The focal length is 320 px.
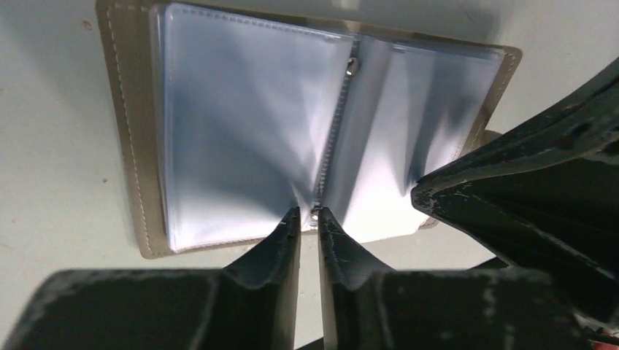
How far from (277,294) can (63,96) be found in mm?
93

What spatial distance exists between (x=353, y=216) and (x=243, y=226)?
0.172 ft

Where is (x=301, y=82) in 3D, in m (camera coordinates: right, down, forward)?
(-0.004, -0.034, 0.114)

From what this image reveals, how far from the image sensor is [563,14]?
0.482ft

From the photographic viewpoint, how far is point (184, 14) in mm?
89

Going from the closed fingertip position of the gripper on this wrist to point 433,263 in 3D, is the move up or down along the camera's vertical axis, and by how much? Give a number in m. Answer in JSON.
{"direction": "down", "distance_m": 0.048}

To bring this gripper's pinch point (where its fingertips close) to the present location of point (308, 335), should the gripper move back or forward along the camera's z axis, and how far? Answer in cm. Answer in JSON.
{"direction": "forward", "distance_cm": 8.1}

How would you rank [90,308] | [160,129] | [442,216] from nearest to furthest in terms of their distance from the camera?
[90,308] → [160,129] → [442,216]

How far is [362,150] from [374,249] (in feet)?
0.295

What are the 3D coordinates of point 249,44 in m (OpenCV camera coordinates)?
(-0.020, -0.042, 0.101)

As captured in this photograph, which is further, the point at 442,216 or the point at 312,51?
the point at 442,216

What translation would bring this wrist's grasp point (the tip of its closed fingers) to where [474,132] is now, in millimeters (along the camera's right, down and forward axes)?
(84, -41, 9)

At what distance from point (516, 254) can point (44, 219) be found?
0.175 metres

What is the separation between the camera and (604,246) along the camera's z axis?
0.303ft

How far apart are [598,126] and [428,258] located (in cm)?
17.6

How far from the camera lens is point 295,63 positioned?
0.359 feet

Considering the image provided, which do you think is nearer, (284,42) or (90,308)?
(90,308)

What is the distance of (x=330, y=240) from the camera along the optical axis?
0.101m

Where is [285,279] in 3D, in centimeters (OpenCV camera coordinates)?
(-0.6, 2.4, 7.1)

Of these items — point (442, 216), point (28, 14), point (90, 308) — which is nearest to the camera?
point (90, 308)

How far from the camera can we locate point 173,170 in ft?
0.374

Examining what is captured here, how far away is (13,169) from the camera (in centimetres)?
10.1

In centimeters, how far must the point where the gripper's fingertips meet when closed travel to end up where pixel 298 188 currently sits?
1.6

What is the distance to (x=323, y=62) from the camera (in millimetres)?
113

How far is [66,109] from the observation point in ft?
0.319

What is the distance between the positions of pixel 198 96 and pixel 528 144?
10.5 cm

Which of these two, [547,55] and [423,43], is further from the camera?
[547,55]
